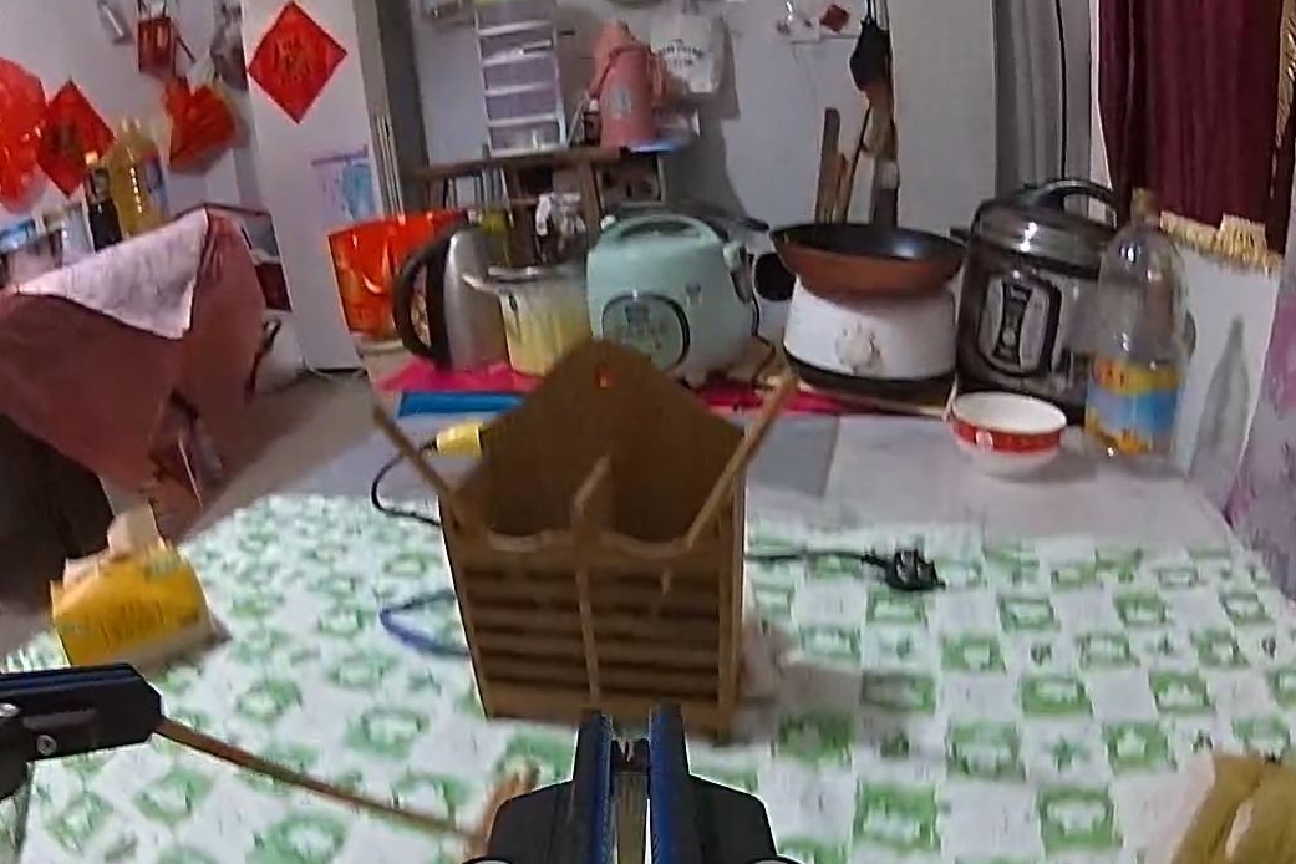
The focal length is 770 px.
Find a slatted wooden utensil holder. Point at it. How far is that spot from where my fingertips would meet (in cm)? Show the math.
Where the fingertips would meet: at (638, 746), depth ≈ 12.9 cm
Slatted wooden utensil holder: at (593, 528), depth ≈ 36.3 cm
Forward = object depth − fingertip depth = 36.3 − 12.9 = 23.4 cm
Right of the fingertips ≈ -2.0 cm
Down from the fingertips ≈ -4.0 cm
Distance = √(forward² + right² + down²) = √(23.4² + (-2.0)² + (-4.0)²) = 23.8 cm
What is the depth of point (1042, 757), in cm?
34.7
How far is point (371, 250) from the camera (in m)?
1.993
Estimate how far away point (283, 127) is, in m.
2.189
